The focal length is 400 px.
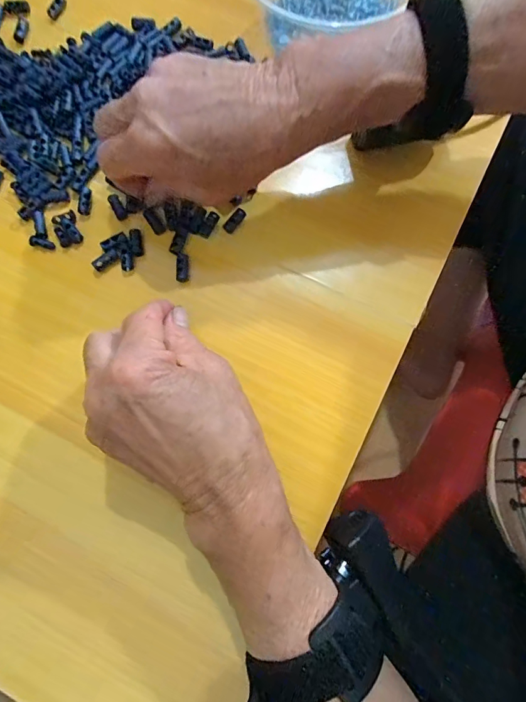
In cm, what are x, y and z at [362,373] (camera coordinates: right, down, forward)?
(6.4, 1.5, 25.6)

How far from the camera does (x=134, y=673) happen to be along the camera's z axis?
8.65 inches

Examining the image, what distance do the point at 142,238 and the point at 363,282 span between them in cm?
15.5

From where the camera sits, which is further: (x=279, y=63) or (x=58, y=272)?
(x=58, y=272)

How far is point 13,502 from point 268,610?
16.8 centimetres

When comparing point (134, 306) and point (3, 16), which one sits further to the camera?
point (3, 16)

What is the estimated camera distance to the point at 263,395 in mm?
254

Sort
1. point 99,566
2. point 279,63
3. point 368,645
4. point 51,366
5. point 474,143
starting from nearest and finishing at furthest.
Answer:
1. point 368,645
2. point 279,63
3. point 99,566
4. point 51,366
5. point 474,143

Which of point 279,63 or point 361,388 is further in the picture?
point 361,388

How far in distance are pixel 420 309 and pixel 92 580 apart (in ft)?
0.862

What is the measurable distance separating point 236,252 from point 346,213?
0.083 metres

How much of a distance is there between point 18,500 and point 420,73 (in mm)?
326

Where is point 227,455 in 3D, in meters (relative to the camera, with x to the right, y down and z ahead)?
(-0.016, 0.048, 0.182)

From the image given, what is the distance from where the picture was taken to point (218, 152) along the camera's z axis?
0.698ft

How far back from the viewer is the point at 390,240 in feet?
0.918

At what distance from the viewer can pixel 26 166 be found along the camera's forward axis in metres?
0.289

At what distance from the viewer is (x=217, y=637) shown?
22.5cm

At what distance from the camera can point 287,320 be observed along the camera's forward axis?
0.872 ft

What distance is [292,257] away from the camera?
277 millimetres

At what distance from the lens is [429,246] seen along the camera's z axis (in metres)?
0.275

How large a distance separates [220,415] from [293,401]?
7.8 cm

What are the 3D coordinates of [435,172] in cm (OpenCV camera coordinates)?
(12.6, -12.9, 28.8)

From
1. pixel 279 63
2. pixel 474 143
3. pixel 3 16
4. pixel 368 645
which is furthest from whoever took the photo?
pixel 3 16
